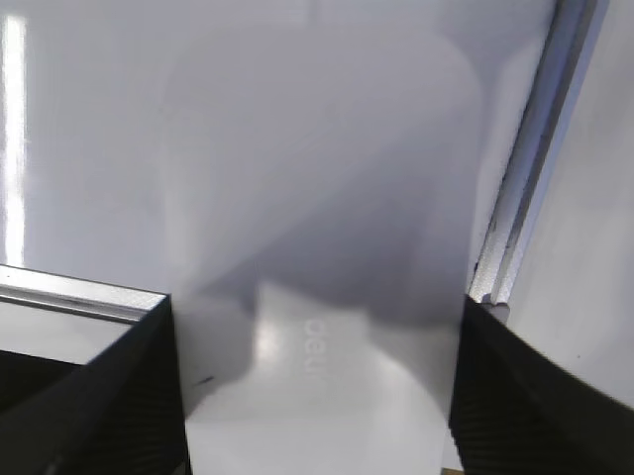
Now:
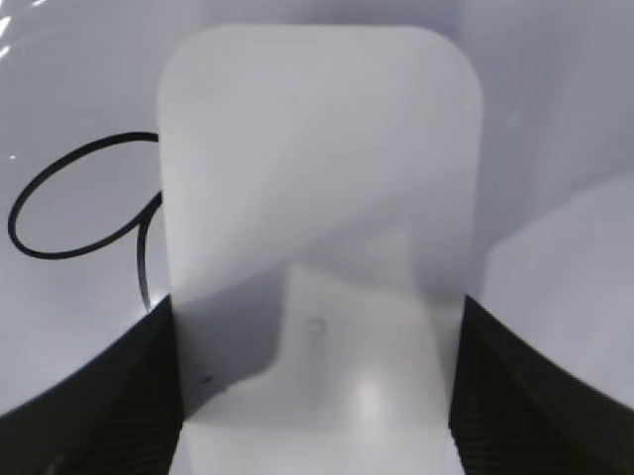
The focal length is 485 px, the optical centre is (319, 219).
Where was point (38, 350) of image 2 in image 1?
out of view
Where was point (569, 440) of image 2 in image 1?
on the gripper
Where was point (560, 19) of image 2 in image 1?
out of view
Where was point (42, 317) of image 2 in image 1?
out of view
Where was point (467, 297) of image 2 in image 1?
on the gripper
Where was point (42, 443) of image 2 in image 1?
on the gripper
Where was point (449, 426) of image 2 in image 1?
on the gripper
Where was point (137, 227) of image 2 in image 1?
out of view
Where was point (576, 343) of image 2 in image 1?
out of view
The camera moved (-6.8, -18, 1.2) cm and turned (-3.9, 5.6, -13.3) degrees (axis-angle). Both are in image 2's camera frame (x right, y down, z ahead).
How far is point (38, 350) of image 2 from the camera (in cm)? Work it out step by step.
Same point in image 1: out of view, so can't triangulate
Depth: about 17.7 cm
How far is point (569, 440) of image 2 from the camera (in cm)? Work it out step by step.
Same point in image 1: it moves with the camera, so can't triangulate
Depth: about 6.3 cm
